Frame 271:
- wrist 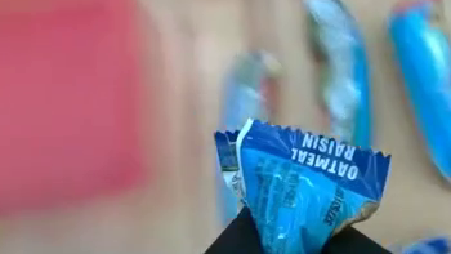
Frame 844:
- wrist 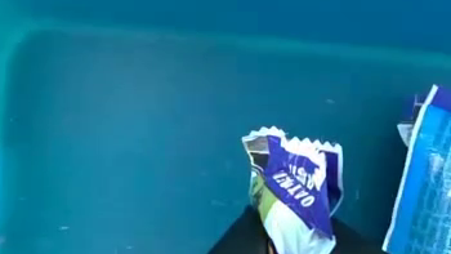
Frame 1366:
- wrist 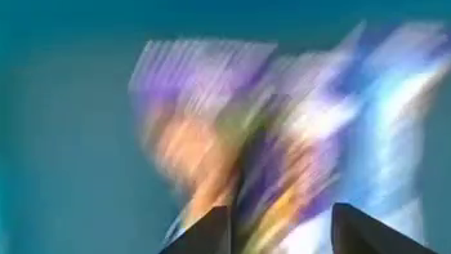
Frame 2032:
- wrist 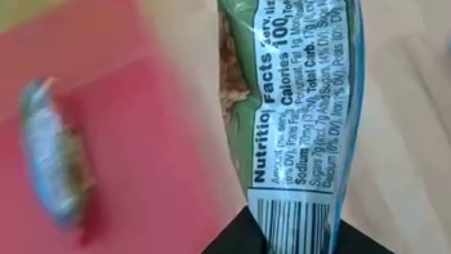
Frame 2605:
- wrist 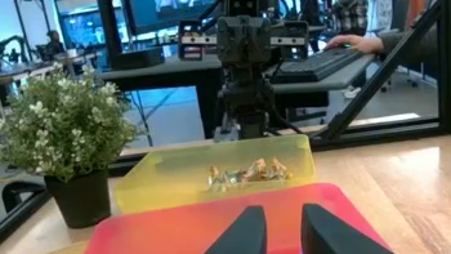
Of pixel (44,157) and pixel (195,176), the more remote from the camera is pixel (195,176).
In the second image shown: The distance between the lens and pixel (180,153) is 14.6 cm.
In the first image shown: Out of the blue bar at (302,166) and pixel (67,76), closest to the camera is the blue bar at (302,166).
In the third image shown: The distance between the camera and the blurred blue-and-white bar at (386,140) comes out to 14.8 cm.
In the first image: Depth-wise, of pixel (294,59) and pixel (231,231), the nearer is pixel (231,231).
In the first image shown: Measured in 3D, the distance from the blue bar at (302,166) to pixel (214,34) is 24.9 cm.
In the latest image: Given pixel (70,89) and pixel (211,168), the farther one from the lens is pixel (211,168).
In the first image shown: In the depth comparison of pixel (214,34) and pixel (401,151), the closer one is pixel (401,151).
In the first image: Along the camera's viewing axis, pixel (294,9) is 31.5 cm out.
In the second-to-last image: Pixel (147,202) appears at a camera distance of 28.2 cm.
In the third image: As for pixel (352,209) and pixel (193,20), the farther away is pixel (193,20).
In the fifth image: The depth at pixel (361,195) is 57.7 cm.
